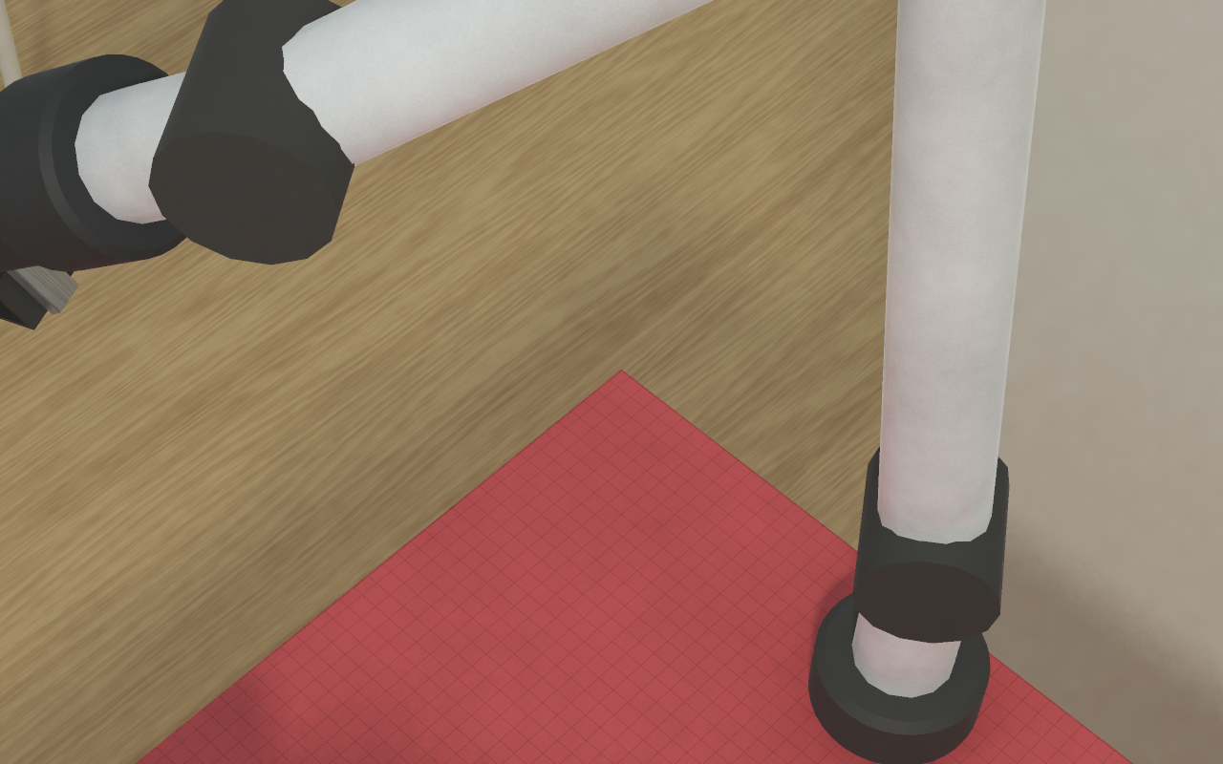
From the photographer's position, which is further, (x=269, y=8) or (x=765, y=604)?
(x=765, y=604)

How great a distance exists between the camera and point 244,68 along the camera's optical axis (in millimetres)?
688

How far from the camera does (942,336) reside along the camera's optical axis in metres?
0.802

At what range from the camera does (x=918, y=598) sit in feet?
2.993

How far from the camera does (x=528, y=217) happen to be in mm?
2178

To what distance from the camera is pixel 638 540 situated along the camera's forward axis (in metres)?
1.074

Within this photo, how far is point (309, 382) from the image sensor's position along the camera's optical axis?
2052 millimetres

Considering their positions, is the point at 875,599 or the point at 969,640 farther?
the point at 969,640

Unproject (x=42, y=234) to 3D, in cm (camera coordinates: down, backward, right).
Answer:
(-4.7, -75.6, -18.2)

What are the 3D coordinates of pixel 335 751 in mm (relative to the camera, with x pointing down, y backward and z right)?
(157, -1004, -117)

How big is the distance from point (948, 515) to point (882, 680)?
12.7cm

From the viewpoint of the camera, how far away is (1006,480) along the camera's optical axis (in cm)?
93.6

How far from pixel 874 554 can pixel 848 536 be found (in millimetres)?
1071

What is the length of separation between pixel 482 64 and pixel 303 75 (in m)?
0.054

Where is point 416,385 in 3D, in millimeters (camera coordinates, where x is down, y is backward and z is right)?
(3, -2054, -170)

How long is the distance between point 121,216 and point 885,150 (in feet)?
5.113

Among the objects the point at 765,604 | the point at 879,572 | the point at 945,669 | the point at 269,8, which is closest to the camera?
the point at 269,8

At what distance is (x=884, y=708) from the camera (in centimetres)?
98.5

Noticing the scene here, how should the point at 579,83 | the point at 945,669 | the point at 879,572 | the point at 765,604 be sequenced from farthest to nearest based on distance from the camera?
the point at 579,83 > the point at 765,604 > the point at 945,669 > the point at 879,572

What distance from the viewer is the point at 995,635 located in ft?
5.155

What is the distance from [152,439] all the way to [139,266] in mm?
195

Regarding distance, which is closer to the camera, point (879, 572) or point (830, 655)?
point (879, 572)

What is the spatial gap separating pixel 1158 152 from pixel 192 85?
0.639 m
